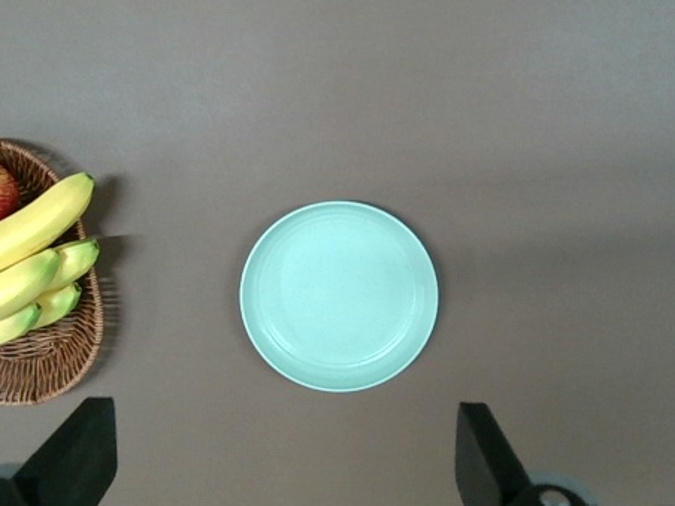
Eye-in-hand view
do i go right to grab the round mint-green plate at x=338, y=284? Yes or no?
Yes.
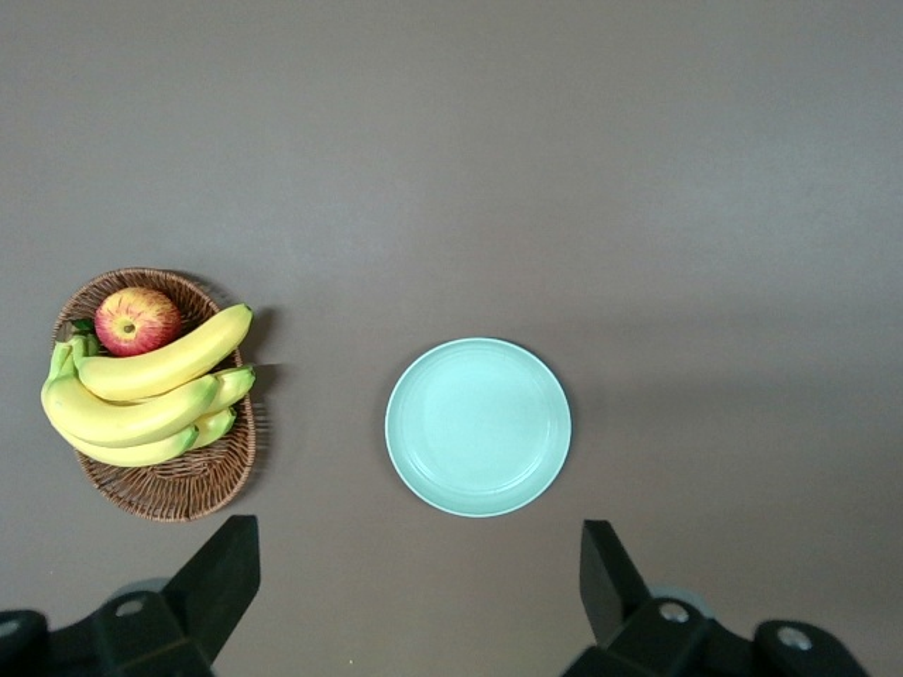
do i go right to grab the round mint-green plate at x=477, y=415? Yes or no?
Yes.
